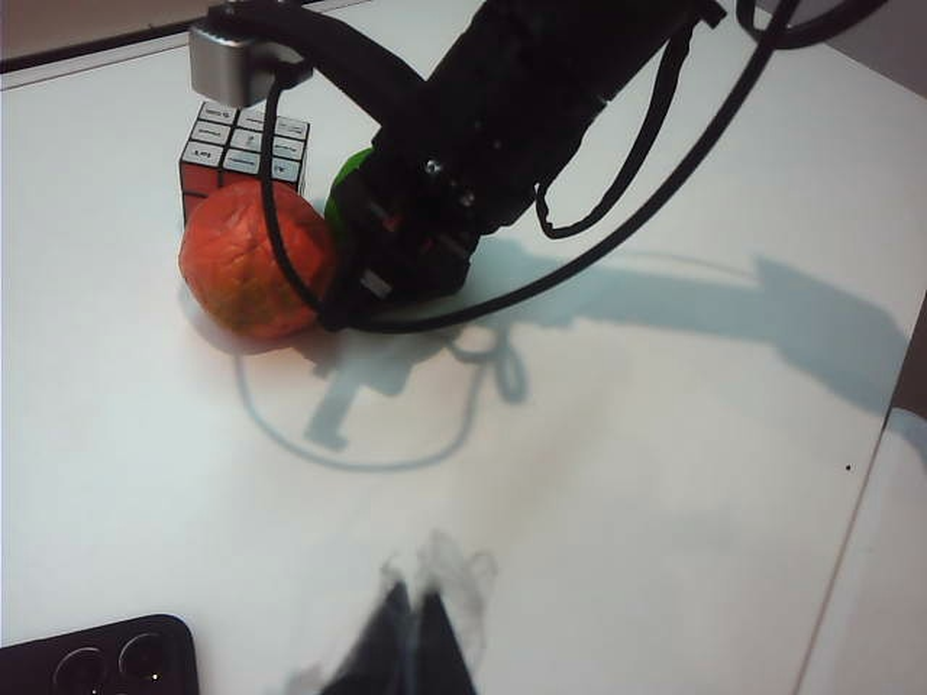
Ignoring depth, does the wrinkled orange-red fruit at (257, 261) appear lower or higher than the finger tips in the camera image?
higher
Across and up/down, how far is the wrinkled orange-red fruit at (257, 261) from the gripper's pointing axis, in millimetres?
89 to the left, 27 down
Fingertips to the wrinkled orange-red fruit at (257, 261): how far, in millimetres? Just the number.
227
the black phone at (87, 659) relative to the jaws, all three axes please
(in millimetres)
123 to the left, 121 down, 78 forward
